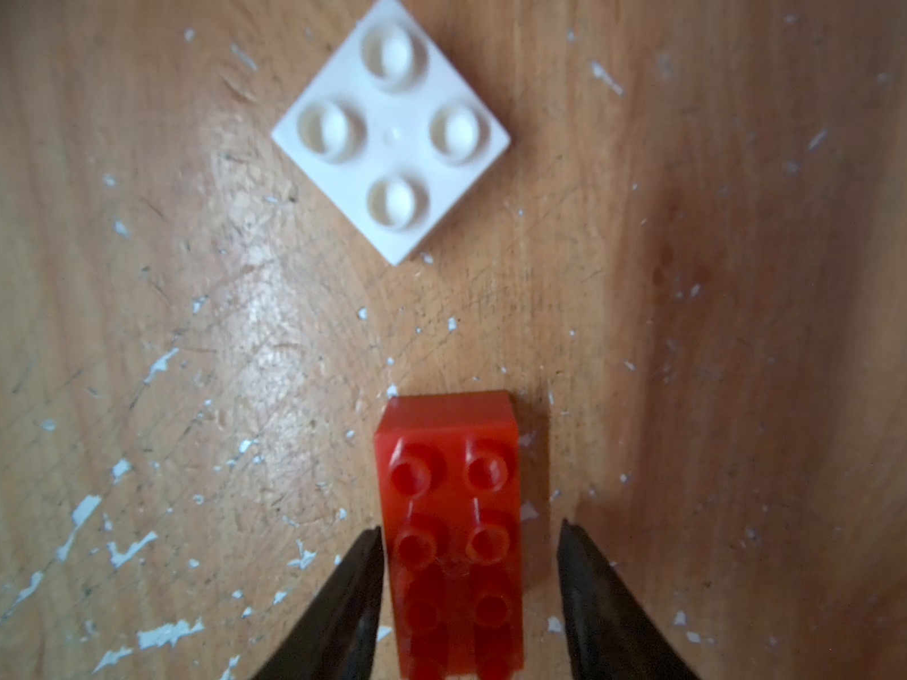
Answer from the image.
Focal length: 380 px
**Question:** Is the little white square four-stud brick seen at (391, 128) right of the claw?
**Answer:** no

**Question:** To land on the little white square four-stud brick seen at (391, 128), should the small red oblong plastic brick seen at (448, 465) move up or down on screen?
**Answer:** up

